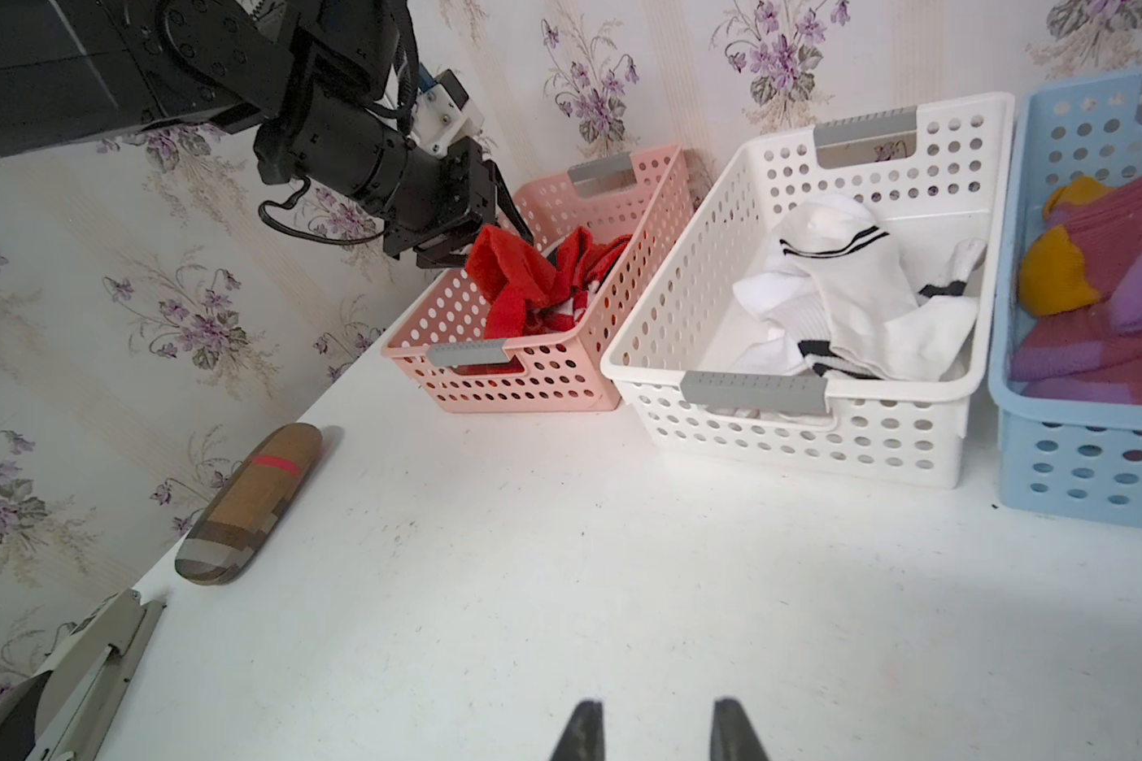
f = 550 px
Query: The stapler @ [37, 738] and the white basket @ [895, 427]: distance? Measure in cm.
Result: 58.0
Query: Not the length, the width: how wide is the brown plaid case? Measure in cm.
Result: 5.7
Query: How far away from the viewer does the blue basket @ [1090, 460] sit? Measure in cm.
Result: 23.2
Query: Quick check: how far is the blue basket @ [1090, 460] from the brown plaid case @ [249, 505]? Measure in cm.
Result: 60.2
